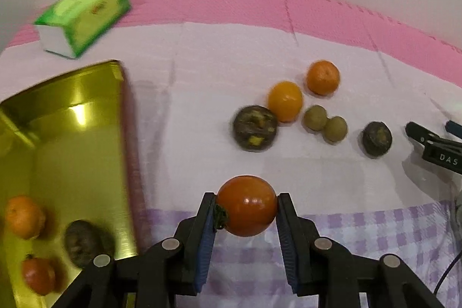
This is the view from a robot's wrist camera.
Which direction, left or right, should a viewer glance to move from the green pack over to the tomato @ (x=246, y=211) in this picture?
A) left
B) right

B

If x-coordinates increased from the right edge toward the left edge, would the tomato @ (x=246, y=211) have a higher x-coordinate than the green pack?
A) no
B) yes

A

Comparing closeness to the camera, which of these claims is a mistake: the green pack is nearer or the tomato @ (x=246, y=211) is nearer?
A) the green pack is nearer
B) the tomato is nearer

A

Suppose the photo is turned upside down. Does the green pack end up nearer the bottom than the tomato @ (x=246, y=211)?
A) no
B) yes

B

Which side should I shove the tin @ (x=60, y=124) from, right or left, so it slides out of the frame across the closer side edge?
A) right
B) left

A

